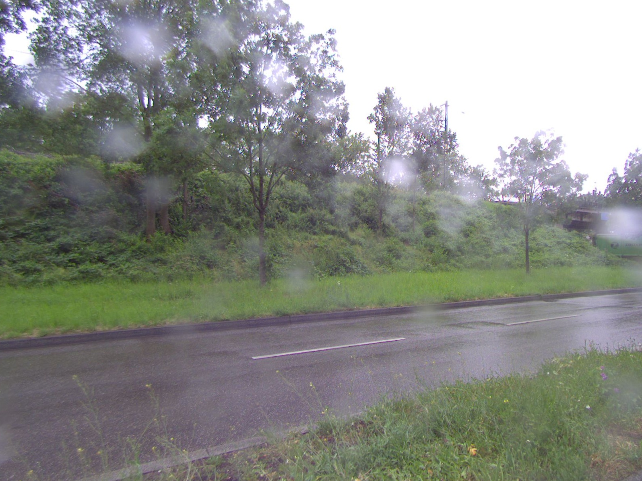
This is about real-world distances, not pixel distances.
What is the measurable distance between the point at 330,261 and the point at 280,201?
22.5ft

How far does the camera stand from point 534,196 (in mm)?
20570

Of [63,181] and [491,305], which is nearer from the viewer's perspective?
[491,305]

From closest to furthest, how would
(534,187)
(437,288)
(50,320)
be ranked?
(50,320) < (437,288) < (534,187)

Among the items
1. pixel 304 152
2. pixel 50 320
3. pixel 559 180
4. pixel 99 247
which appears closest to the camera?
pixel 50 320

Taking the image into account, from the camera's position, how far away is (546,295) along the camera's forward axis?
46.4ft

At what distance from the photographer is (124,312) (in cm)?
889

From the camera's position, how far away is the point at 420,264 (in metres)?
20.2

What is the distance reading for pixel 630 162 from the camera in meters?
27.6

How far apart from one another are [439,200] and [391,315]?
74.2 ft

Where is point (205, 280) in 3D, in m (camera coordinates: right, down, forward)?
(-4.12, 1.40, 14.52)

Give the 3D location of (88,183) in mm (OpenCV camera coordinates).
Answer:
(-10960, -2577, 19517)

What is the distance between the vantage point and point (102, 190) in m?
19.0

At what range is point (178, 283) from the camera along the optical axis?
13.7 metres

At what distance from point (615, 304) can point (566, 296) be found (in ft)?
13.5

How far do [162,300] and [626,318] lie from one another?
1152cm

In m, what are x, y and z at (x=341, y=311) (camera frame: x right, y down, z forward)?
(0.55, 1.80, 10.45)

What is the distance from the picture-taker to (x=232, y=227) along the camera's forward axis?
19.6 metres

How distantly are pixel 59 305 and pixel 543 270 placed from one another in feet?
72.2

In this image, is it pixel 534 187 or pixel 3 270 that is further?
pixel 534 187

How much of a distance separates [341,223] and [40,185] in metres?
14.1

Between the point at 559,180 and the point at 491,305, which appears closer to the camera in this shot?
the point at 491,305

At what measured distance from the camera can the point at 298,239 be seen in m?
20.2
